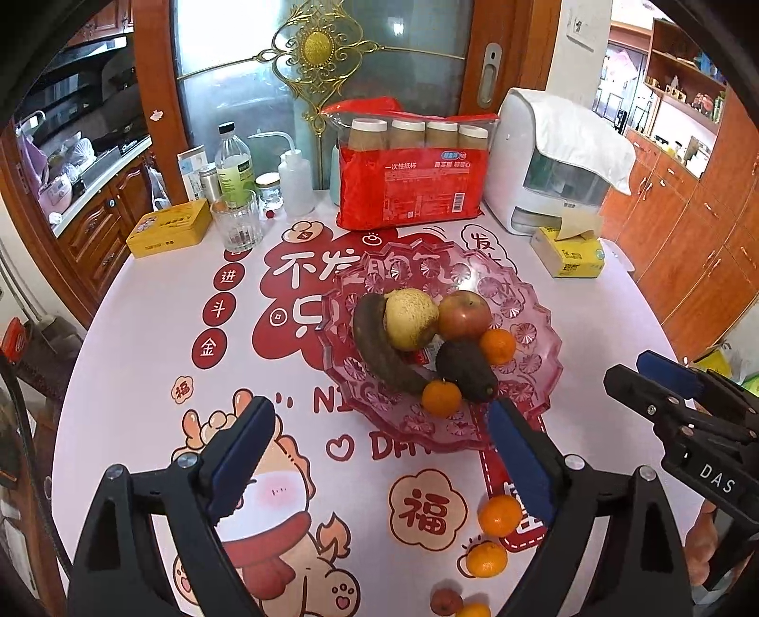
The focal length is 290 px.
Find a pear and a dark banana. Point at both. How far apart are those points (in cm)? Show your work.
Pear: at (411, 318), depth ≈ 30.5 cm
Dark banana: at (375, 342), depth ≈ 29.8 cm
Gap in the image plane ≈ 4.4 cm
Depth gap = 30.5 - 29.8 = 0.7 cm
Total distance = √(gap in the image plane² + depth gap²) = √(4.4² + 0.7²) = 4.5 cm
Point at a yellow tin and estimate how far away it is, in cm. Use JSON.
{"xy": [169, 228], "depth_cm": 43.4}
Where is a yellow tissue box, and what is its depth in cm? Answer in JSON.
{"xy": [569, 257], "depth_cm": 43.0}
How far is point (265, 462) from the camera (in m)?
0.265
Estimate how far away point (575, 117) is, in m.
0.326
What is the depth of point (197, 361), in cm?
32.8
